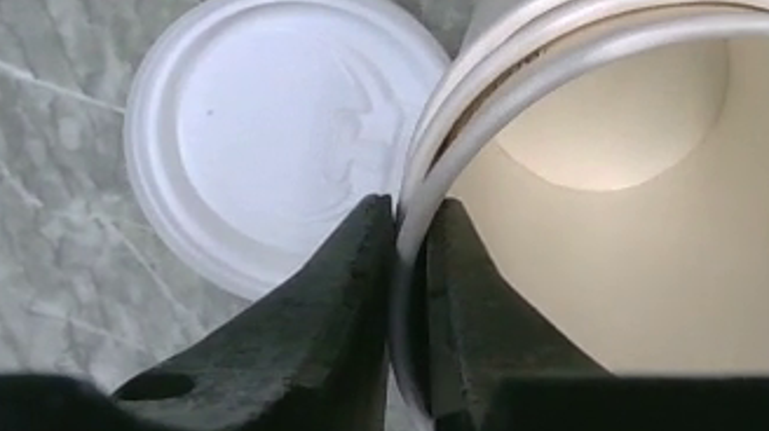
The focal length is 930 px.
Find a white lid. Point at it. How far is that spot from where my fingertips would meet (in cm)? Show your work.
Where the fingertips would meet: at (408, 219), depth: about 14.9 cm
White lid: at (275, 104), depth: about 25.3 cm
Ahead = object depth - fingertip depth = 25.3 - 14.9 = 10.4 cm
Right of the fingertips: about -4.0 cm
Down from the fingertips: about -1.9 cm
Distance = sqrt(ahead^2 + right^2 + down^2) = sqrt(10.4^2 + (-4.0)^2 + (-1.9)^2) = 11.3 cm
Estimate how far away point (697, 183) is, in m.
0.191
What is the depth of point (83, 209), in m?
0.278
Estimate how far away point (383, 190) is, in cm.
26.1
